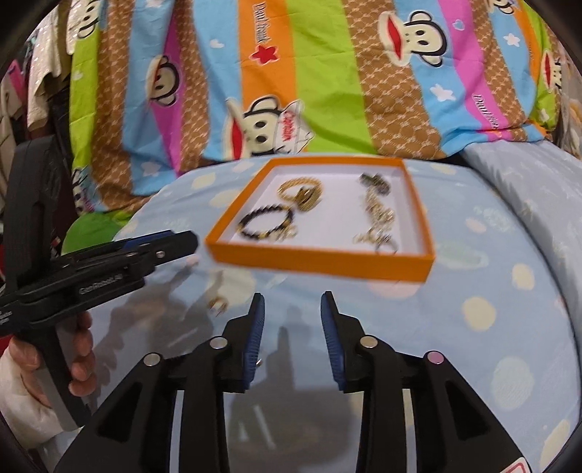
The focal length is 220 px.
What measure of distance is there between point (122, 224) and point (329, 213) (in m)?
0.58

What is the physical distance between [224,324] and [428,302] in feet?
0.55

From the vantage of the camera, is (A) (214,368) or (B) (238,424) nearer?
(A) (214,368)

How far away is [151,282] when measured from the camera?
0.734 ft

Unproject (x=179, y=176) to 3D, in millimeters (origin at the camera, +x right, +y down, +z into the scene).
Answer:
(-328, -198, 574)

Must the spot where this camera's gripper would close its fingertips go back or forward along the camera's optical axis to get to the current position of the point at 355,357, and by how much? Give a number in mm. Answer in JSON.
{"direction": "back", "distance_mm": 58}

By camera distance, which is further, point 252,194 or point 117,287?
point 252,194

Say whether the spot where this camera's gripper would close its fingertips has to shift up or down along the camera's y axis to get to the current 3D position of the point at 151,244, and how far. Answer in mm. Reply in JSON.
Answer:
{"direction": "up", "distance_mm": 37}

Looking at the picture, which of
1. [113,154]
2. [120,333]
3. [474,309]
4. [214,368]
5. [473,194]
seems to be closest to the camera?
[214,368]

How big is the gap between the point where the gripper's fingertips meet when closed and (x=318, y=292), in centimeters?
5.6

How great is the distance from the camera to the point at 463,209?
0.23 meters

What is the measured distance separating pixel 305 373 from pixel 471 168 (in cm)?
44.8

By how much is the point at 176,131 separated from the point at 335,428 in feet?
2.38

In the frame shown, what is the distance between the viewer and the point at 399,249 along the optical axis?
0.20 metres

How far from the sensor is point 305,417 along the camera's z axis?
0.11m

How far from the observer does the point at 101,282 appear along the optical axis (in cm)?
8.1

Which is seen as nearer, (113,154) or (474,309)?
(474,309)

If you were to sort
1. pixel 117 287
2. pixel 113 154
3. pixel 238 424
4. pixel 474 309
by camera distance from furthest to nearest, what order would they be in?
1. pixel 113 154
2. pixel 474 309
3. pixel 238 424
4. pixel 117 287

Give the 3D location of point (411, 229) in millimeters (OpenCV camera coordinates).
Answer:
(129, -17, 220)

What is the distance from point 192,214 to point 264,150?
23.3 cm

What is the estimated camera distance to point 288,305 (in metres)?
0.18

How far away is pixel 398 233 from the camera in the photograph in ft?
0.71

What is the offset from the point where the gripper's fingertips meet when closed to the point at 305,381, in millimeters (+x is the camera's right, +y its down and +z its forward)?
(8, 54, 1)

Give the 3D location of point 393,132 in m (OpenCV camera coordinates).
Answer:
(0.208, -0.229, 0.388)

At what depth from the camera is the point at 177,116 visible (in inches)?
20.99

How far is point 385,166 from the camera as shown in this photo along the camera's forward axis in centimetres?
30.2

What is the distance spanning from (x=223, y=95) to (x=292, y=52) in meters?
0.20
